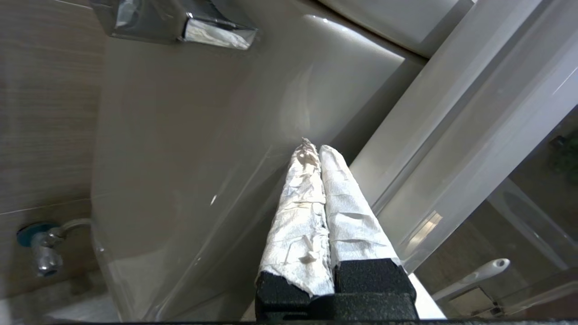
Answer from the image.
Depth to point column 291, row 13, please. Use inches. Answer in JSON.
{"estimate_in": 3.9}
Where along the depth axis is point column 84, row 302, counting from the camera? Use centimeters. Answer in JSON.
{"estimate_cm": 60.0}
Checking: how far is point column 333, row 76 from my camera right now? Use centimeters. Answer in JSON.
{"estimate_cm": 11.3}
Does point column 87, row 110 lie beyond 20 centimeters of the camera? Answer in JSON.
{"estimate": true}
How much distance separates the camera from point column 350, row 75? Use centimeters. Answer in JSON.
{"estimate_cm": 11.3}
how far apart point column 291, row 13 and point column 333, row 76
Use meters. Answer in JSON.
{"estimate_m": 0.028}
